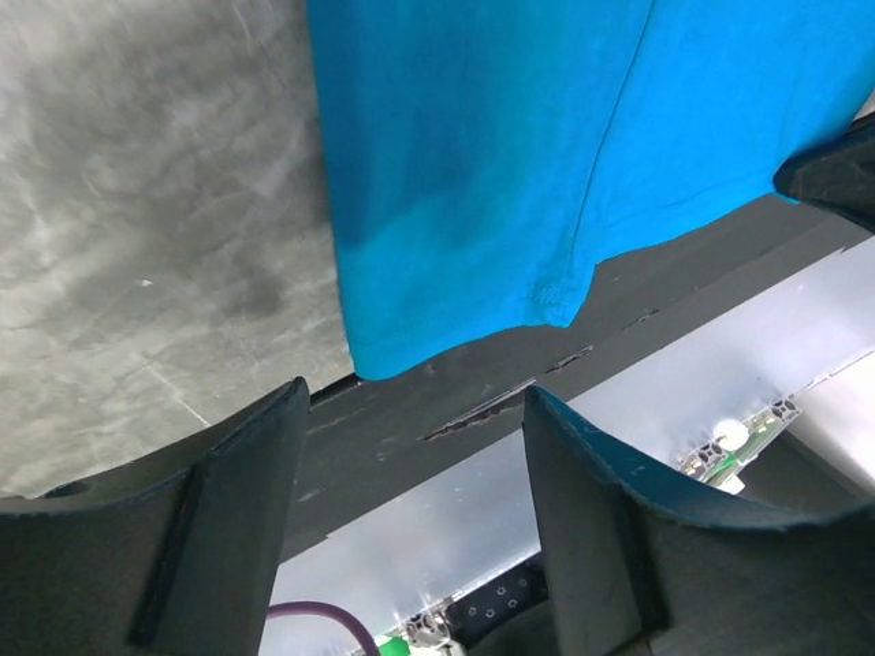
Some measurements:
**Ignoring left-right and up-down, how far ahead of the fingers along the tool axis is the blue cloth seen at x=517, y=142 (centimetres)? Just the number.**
6

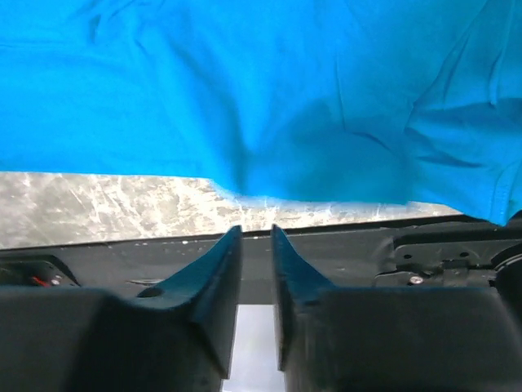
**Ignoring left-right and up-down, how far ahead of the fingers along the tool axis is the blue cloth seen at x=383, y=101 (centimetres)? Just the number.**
8

